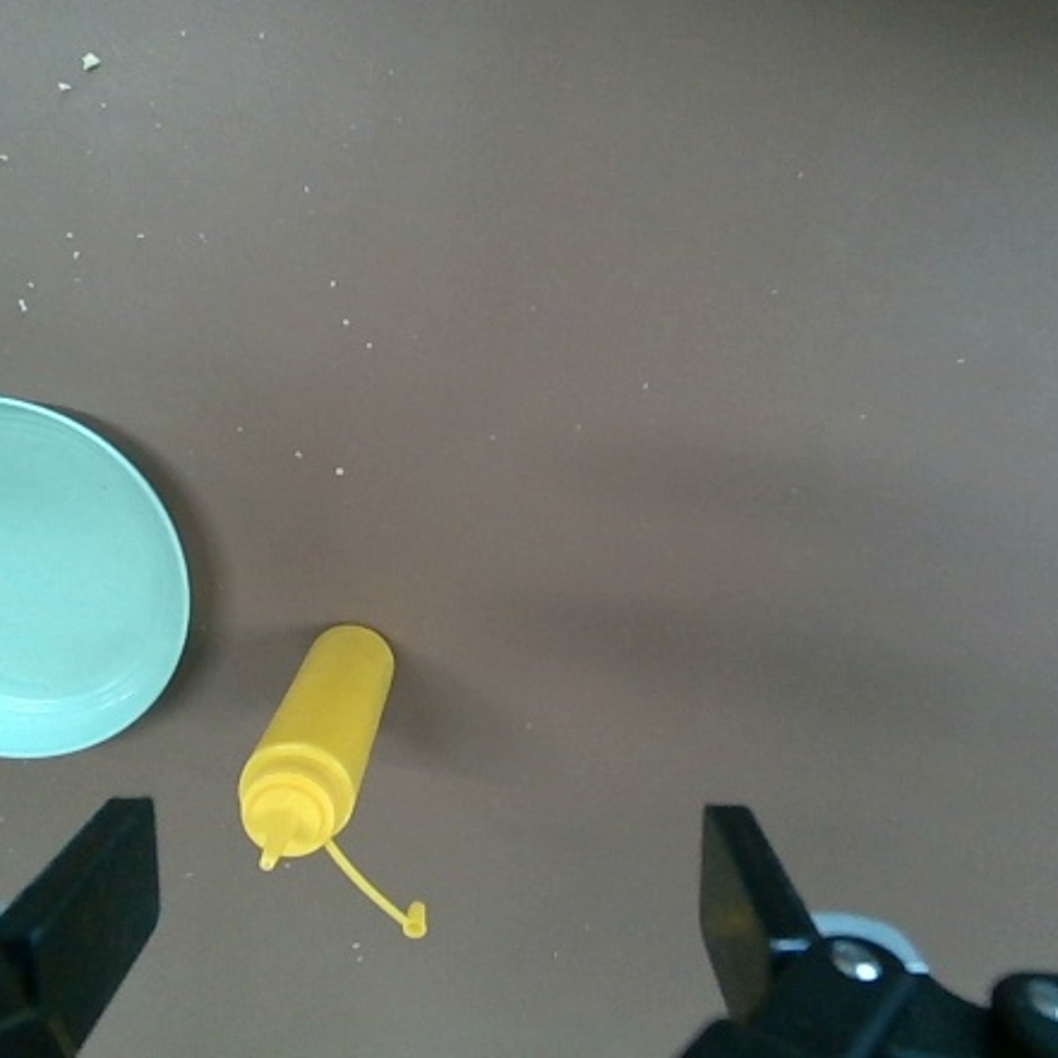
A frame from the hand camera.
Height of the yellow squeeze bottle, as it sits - 16.1 cm
